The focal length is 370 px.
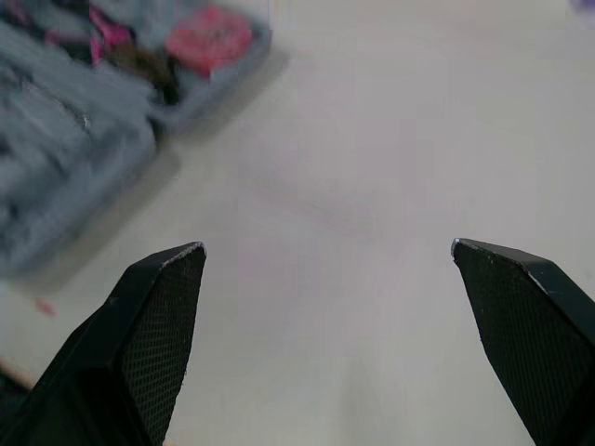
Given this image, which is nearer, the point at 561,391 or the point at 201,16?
the point at 561,391

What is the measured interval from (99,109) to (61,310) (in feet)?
0.434

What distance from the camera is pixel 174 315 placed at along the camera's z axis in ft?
0.252

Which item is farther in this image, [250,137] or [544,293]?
[250,137]

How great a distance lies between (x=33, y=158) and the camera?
8.70 inches

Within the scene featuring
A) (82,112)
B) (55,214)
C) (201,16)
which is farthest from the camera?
(201,16)

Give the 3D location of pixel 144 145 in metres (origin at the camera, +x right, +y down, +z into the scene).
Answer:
(-0.093, -0.049, 0.226)

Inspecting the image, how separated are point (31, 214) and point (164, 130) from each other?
0.091 meters

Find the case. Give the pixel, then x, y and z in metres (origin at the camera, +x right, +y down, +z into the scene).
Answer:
[75, 167], at (-0.132, -0.034, 0.219)

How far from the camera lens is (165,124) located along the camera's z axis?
0.237 m

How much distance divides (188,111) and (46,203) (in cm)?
10.1

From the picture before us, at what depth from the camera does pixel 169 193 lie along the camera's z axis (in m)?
0.225

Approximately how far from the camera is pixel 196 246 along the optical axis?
0.098 m

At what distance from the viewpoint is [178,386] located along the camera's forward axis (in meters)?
0.077

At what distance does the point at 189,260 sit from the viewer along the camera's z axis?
9.1 centimetres

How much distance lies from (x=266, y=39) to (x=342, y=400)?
0.248m

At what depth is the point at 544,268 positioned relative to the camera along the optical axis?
7.1cm

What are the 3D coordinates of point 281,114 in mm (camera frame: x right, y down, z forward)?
(-10, -78, 260)
